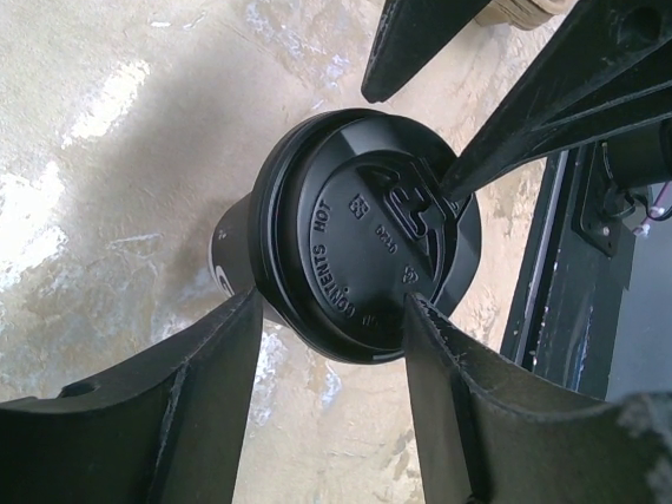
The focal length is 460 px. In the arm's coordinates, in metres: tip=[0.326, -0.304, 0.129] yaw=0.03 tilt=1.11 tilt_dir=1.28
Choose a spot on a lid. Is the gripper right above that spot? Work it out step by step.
Lid: at (355, 229)
Spot straight below the gripper: (331, 300)
Gap right in the picture ~ 0.005 m
Gap up in the picture ~ 0.023 m
Picture right, in the arm's axes = (cos(yaw), sin(yaw)) = (cos(0.03), sin(0.03)) = (1.000, 0.030)
Picture up, in the arm's axes = (-sin(yaw), cos(yaw)) = (-0.030, 1.000)
Move = gap right * picture right + gap up * picture up = 0.005 * (1.000, 0.030) + 0.023 * (-0.030, 1.000) = (0.004, 0.023) m
Target = tip + move = (0.326, -0.304) + (0.004, 0.023) = (0.330, -0.281) m
Distance to move = sqrt(0.004**2 + 0.023**2) = 0.023 m
Lined up (within 0.02 m)? 0.023 >= 0.02, so no
